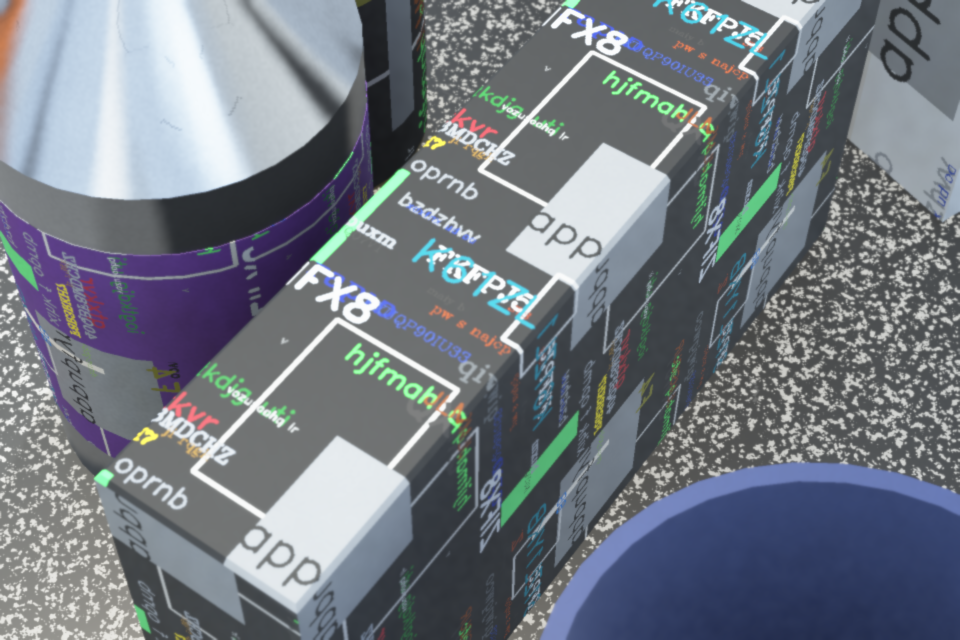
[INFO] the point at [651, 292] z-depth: 301 millimetres
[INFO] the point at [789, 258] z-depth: 374 millimetres
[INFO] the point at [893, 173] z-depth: 398 millimetres
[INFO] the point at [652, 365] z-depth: 324 millimetres
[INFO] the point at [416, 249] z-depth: 270 millimetres
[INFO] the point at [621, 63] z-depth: 295 millimetres
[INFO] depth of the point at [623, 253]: 278 millimetres
